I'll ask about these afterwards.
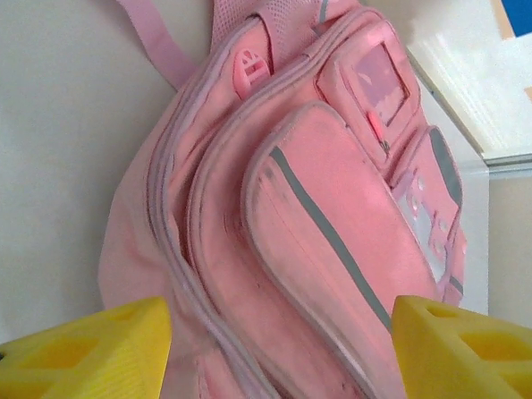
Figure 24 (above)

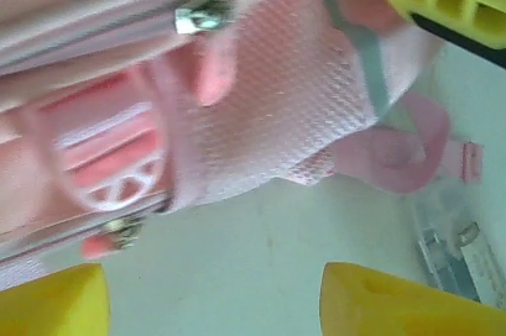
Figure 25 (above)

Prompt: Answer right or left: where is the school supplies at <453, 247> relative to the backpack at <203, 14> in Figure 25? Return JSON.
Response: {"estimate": "right"}

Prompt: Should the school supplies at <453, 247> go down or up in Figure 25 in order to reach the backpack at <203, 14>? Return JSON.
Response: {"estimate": "up"}

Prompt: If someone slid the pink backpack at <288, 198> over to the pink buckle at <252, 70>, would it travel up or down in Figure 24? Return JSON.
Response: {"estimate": "up"}

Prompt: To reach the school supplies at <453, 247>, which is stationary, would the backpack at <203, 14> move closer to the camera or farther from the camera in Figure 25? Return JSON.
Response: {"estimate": "farther"}

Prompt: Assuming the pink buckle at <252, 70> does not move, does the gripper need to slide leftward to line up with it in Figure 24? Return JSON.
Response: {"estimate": true}

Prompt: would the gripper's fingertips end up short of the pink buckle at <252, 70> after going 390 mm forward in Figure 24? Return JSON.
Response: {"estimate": false}

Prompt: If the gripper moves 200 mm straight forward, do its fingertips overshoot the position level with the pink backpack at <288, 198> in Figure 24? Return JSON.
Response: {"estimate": true}

